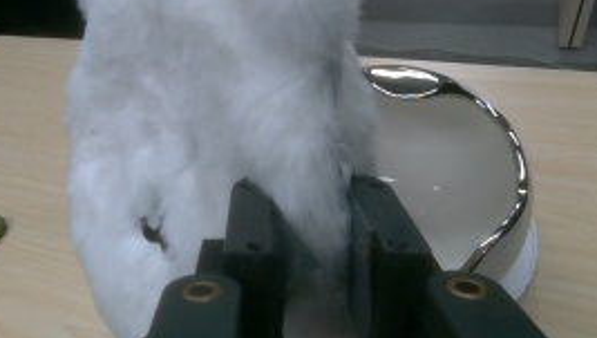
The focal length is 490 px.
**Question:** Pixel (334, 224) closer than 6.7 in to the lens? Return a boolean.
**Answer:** True

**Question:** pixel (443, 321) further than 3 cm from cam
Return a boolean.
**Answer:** True

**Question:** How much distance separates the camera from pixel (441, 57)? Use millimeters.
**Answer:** 1595 mm

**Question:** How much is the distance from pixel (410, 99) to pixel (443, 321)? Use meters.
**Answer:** 0.205 m

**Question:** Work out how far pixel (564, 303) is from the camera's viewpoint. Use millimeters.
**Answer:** 276 mm

